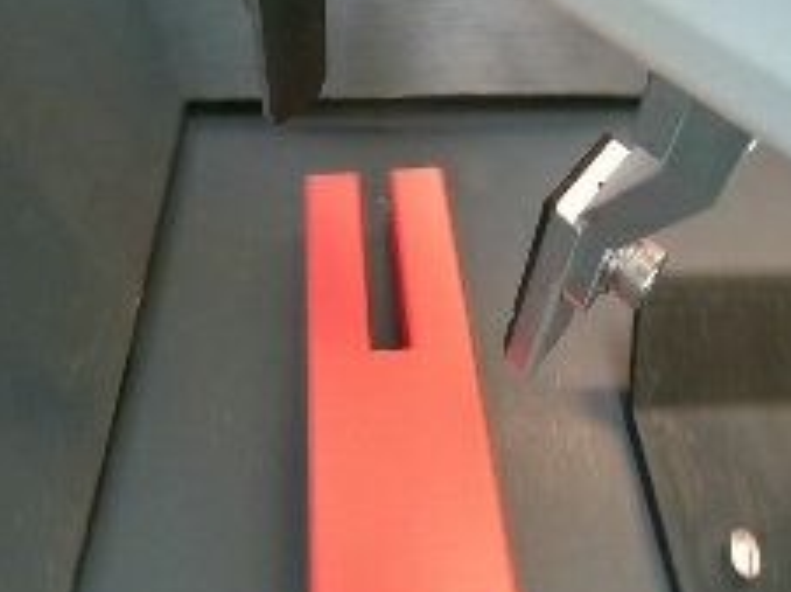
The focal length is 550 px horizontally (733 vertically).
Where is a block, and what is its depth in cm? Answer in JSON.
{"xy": [411, 551], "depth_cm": 17.3}
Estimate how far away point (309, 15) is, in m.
0.16
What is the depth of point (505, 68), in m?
0.30
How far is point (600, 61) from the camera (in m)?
0.30
